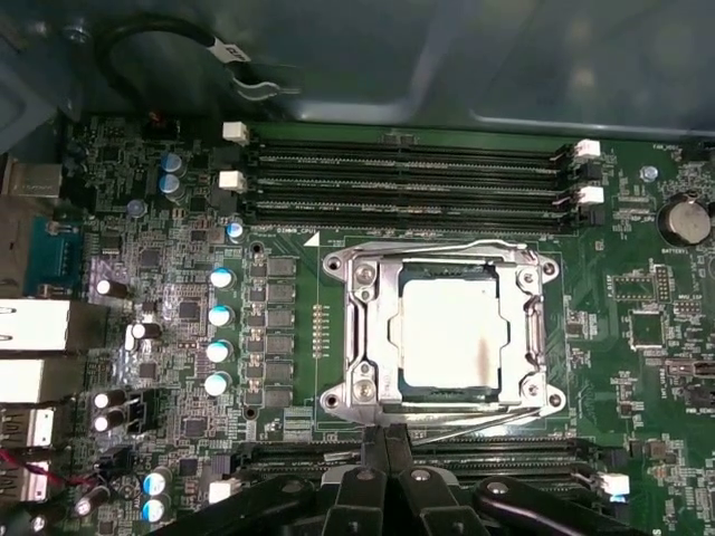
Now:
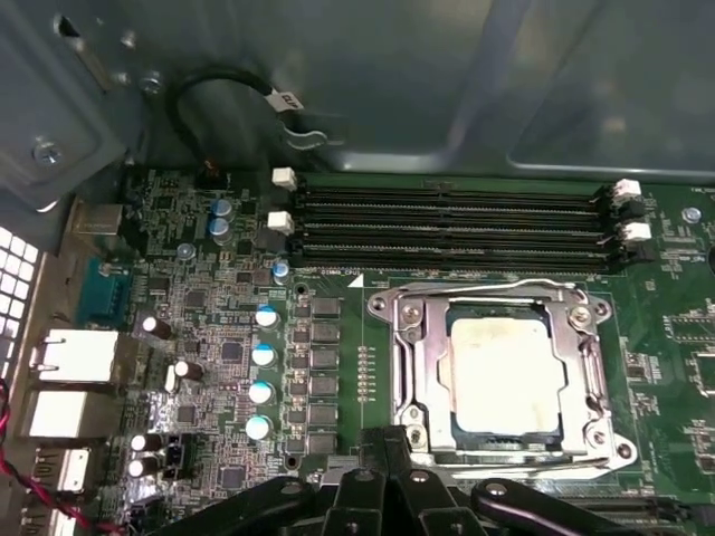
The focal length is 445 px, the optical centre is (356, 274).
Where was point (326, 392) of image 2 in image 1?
[282, 350]
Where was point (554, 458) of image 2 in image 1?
[491, 408]
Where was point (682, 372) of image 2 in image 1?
[616, 328]
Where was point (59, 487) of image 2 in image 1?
[29, 443]
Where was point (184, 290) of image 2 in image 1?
[138, 249]
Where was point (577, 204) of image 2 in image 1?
[537, 162]
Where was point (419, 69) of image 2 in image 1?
[374, 23]
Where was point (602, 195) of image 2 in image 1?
[563, 154]
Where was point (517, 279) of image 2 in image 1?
[472, 239]
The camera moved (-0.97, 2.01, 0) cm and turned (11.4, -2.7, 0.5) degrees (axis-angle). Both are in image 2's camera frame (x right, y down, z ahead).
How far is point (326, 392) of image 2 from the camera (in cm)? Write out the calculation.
In image 1: (282, 350)
Lens distortion: small
Without the rotation = (282, 350) rotated by (-11.4, 2.7, -0.5) degrees = (301, 445)
Parallax in y = 445 - 392 = 53 px
Pixels from centre = 445 - 274 = 171 px
Depth = (focal length · move down - pixels from centre · move ahead) / parallax = (445 · 2.01 - 171 · 0) / 53 = (894.45 - 0) / 53 = 894.45 / 53 = 16.9 cm
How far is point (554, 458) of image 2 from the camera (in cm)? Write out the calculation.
In image 1: (491, 408)
Lens distortion: small
Without the rotation = (491, 408) rotated by (-11.4, 2.7, -0.5) degrees = (529, 514)
Parallax in y = 514 - 458 = 56 px
Pixels from centre = 514 - 274 = 240 px
Depth = (focal length · move down - pixels from centre · move ahead) / parallax = (445 · 2.01 - 240 · 0) / 56 = (894.45 - 0) / 56 = 894.45 / 56 = 16.0 cm
